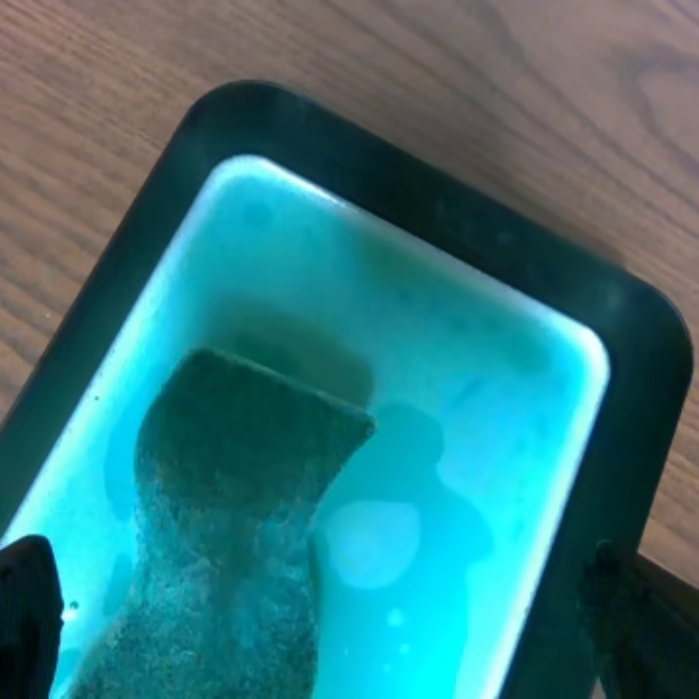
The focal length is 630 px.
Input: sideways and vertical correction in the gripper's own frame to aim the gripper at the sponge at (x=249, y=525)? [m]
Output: 0.020 meters to the left; 0.054 meters down
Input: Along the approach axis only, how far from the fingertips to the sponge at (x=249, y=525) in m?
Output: 0.072 meters
